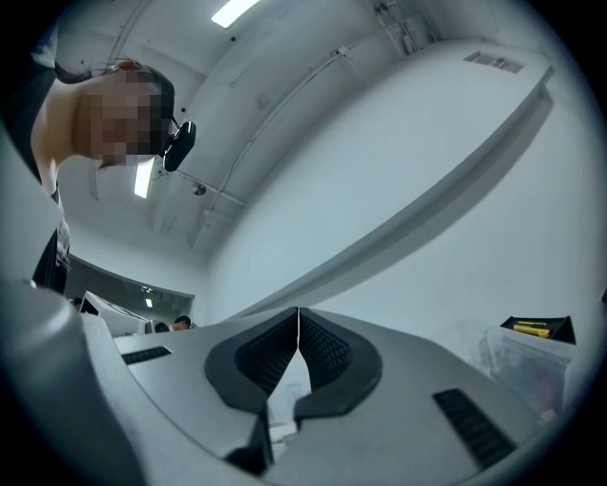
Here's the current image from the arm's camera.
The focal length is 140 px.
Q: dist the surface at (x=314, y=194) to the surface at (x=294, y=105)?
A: The distance is about 1.228 m.
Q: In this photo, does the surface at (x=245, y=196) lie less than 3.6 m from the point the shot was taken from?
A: yes
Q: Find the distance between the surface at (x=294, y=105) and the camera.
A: I'd estimate 1.313 m.
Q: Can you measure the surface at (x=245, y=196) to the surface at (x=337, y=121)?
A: I get 1.623 m.
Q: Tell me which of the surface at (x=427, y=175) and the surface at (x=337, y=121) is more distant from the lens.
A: the surface at (x=337, y=121)
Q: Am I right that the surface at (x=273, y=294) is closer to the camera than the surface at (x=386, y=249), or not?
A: no
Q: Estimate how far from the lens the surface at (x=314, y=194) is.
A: Estimated at 1.063 m.
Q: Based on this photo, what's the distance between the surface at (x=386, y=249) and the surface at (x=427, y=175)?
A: Straight line: 0.435 m.
